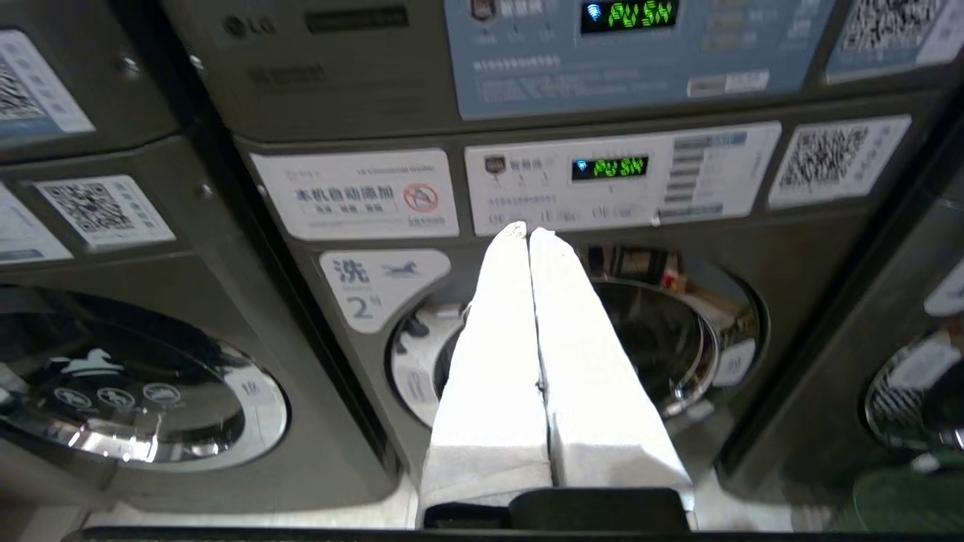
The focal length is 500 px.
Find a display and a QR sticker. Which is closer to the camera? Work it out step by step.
Display: at (607, 168), depth ~ 45.8 cm
QR sticker: at (105, 205), depth ~ 50.7 cm
Compare the depths: 45.8 < 50.7
Closer to the camera: display
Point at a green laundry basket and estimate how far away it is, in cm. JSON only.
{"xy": [908, 497], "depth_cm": 91.3}
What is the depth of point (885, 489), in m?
0.889
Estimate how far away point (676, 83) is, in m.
0.397
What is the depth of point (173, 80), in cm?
45.4
